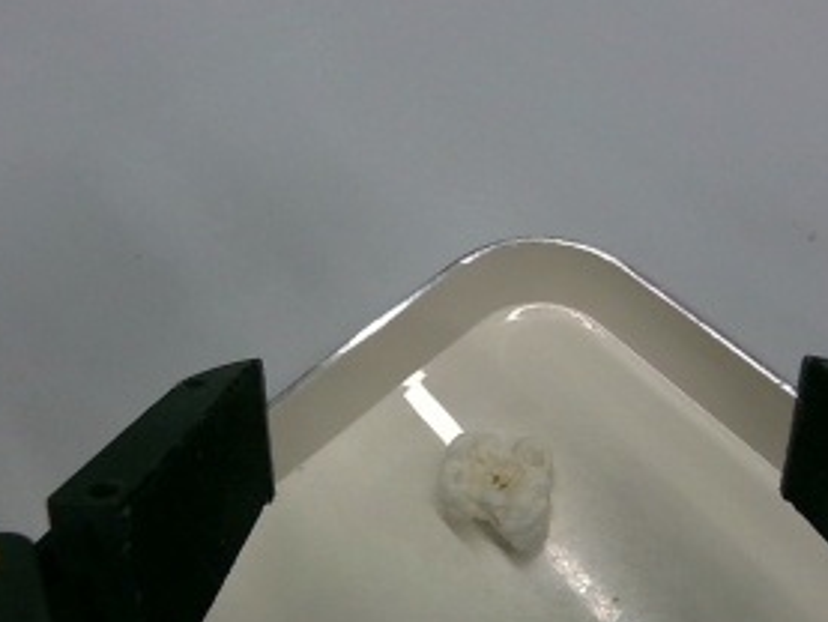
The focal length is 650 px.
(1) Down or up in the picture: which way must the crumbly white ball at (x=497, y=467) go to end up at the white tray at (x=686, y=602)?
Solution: Down
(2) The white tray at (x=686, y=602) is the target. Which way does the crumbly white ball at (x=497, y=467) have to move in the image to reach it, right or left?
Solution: Right
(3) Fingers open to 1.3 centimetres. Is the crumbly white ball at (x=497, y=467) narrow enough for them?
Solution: No
